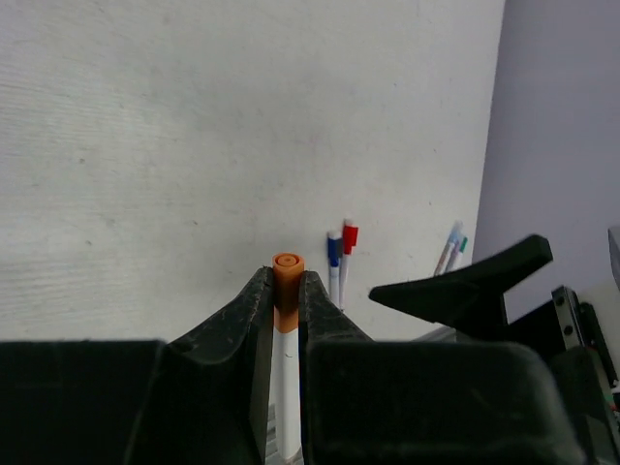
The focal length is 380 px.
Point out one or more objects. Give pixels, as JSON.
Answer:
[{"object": "white pen", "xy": [287, 380]}]

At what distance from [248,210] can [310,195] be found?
0.080 m

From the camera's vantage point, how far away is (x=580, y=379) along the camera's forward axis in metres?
0.188

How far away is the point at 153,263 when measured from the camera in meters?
0.293

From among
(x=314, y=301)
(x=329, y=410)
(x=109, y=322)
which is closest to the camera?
(x=329, y=410)

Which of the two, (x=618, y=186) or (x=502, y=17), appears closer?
(x=618, y=186)

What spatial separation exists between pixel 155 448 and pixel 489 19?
30.61 inches

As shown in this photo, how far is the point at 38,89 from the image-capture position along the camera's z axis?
226 mm

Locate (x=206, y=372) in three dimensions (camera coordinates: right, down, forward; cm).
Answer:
(-1.1, 1.6, 4.4)

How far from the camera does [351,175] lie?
17.37 inches

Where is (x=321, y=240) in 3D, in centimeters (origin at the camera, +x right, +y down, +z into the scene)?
(2.0, 0.5, 42.2)

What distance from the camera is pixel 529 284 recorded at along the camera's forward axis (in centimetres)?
71.2

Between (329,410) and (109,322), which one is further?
(109,322)

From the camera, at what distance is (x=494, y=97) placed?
2.395 ft

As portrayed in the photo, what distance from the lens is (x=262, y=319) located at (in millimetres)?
98

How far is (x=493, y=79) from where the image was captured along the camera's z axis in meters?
0.678

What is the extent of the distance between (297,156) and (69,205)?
207 mm

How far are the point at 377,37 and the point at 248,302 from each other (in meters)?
0.424
